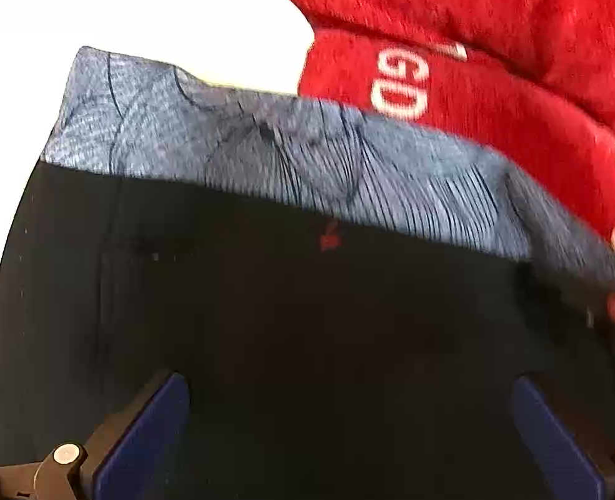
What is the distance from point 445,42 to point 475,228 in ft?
0.455

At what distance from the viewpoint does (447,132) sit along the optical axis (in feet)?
0.658

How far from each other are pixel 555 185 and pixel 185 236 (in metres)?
0.209

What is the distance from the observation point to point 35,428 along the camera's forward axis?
0.375ft

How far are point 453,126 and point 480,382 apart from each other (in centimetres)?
14.1

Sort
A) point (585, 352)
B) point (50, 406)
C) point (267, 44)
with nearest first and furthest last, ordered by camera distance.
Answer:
point (50, 406)
point (585, 352)
point (267, 44)

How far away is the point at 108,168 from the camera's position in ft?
0.494

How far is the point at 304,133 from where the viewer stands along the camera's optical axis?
0.164 metres

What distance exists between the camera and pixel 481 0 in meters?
0.172

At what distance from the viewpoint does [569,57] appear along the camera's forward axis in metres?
0.180

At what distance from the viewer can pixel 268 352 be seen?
13.7cm

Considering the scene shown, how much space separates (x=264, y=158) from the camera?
0.525 ft

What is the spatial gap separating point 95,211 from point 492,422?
7.27 inches

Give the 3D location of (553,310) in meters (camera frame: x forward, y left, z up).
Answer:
(0.149, -0.111, -0.027)

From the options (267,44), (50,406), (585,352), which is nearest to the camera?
(50,406)

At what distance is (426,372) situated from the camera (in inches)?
5.43

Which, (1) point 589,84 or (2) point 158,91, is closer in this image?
(2) point 158,91

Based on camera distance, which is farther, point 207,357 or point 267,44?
point 267,44

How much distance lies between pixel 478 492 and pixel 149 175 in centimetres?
19.1

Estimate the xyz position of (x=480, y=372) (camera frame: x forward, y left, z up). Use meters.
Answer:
(0.138, -0.068, -0.049)

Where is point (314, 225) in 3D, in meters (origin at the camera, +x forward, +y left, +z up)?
(0.155, -0.003, 0.010)

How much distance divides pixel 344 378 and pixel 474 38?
8.53 inches

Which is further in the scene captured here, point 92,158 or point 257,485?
point 92,158
